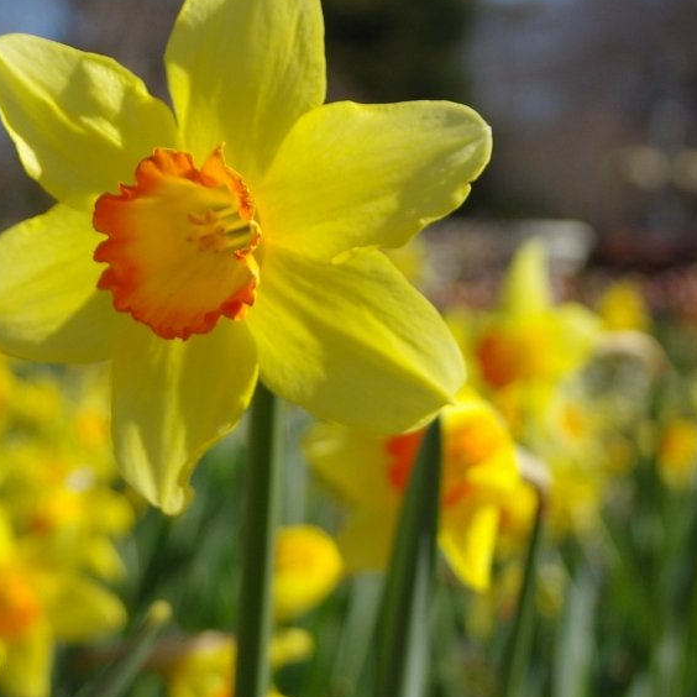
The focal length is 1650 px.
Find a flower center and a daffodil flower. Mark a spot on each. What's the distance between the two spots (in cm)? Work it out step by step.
Flower center: pixel (179, 245), depth ≈ 28.0 cm
Daffodil flower: pixel (225, 226), depth ≈ 27.1 cm
Gap in the image plane ≈ 0.8 cm
Depth gap = 28.0 − 27.1 = 0.9 cm
Total distance = √(gap in the image plane² + depth gap²) = √(0.8² + 0.9²) = 1.2 cm
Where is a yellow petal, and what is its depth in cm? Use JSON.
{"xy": [247, 53], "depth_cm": 26.9}
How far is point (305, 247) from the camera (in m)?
0.27
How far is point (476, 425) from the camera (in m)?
0.32
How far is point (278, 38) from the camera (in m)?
0.27
